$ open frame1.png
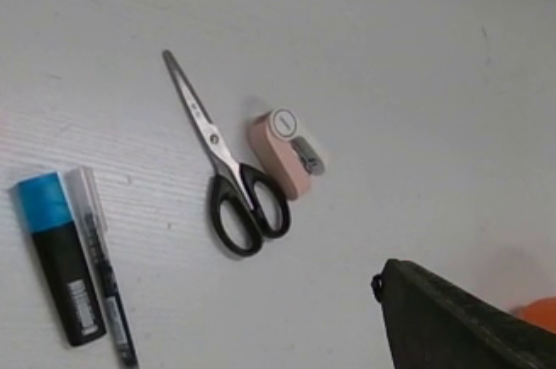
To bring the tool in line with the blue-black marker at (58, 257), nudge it left.
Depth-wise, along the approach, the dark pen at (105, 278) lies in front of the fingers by six inches.
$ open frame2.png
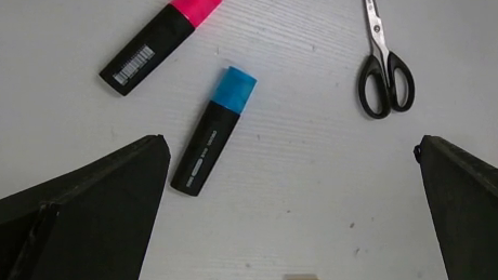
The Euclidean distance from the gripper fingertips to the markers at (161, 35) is eight inches.
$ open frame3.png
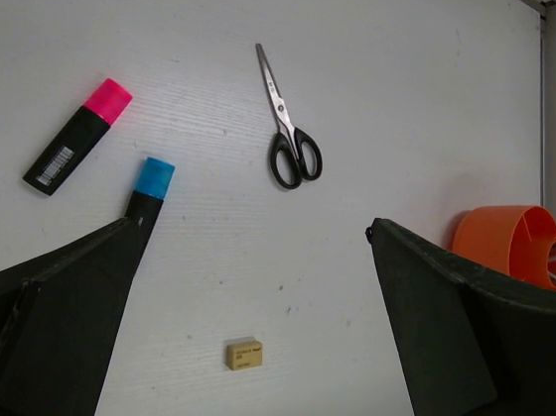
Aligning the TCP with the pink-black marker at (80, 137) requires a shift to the left.
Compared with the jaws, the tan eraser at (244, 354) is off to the left.
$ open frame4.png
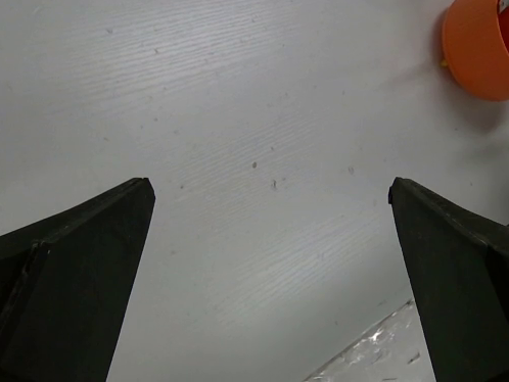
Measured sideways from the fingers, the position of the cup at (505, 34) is ten inches right.
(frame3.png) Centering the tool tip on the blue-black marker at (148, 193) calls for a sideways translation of four inches left.
